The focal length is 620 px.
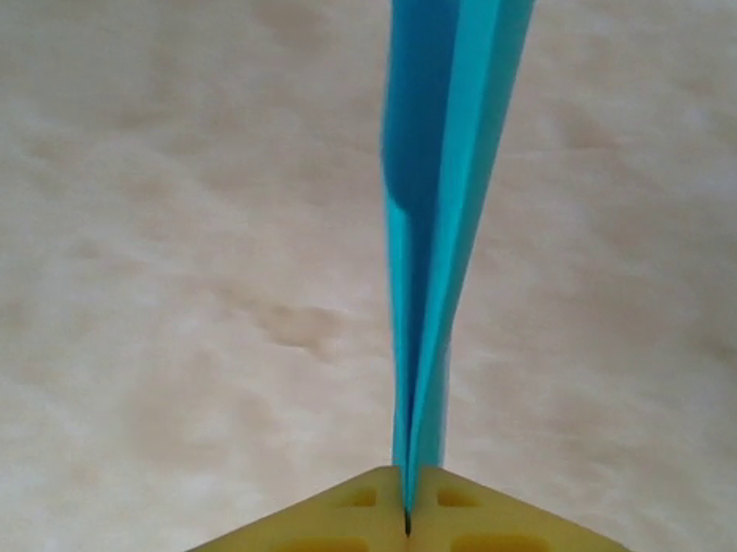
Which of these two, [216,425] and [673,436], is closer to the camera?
[673,436]

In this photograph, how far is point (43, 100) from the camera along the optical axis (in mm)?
440

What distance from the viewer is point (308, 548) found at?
72mm

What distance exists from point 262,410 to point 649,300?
212mm

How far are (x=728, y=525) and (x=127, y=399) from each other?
309mm

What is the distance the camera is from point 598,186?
0.348 m

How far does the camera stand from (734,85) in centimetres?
35.7

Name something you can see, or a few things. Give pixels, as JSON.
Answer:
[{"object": "folded layers", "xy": [456, 117]}]

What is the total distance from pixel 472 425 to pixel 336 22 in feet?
0.927

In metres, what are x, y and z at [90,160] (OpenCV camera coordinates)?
(-0.182, -0.076, 0.413)

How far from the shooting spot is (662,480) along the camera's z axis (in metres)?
0.287

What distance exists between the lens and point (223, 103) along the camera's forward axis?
0.413m

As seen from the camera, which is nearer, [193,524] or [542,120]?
[193,524]

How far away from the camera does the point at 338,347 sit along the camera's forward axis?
1.109ft

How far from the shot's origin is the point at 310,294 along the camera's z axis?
352mm

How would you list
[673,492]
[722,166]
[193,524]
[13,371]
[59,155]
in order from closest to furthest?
[673,492]
[193,524]
[722,166]
[13,371]
[59,155]

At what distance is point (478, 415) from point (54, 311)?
0.254 metres

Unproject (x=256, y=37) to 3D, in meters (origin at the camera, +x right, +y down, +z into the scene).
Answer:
(-0.077, -0.166, 0.430)
